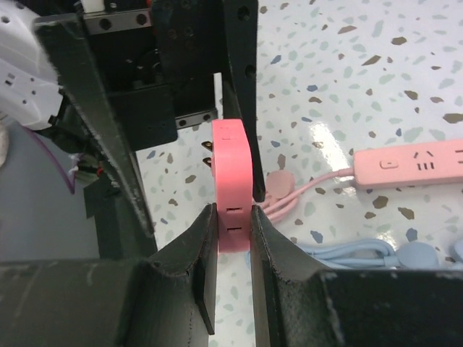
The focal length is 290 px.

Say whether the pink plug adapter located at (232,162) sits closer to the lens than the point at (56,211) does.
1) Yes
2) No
1)
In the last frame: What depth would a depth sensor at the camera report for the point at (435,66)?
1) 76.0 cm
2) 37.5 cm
2)
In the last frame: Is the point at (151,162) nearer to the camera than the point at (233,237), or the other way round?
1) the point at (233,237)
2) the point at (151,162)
1)
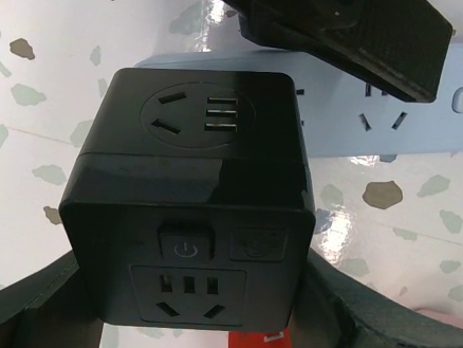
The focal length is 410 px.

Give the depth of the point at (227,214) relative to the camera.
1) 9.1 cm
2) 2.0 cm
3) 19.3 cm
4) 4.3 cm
1)
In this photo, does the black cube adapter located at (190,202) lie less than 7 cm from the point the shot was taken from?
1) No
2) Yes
1)
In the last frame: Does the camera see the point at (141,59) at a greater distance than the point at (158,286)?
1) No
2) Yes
2)
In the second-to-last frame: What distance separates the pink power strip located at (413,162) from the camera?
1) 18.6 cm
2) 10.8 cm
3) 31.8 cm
3)
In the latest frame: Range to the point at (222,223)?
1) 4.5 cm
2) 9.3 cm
2)
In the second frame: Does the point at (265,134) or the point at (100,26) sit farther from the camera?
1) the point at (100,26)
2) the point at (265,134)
1)
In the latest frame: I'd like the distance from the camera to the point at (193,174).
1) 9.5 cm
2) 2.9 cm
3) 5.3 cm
1)
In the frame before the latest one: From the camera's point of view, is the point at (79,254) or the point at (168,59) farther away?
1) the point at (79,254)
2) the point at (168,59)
1)
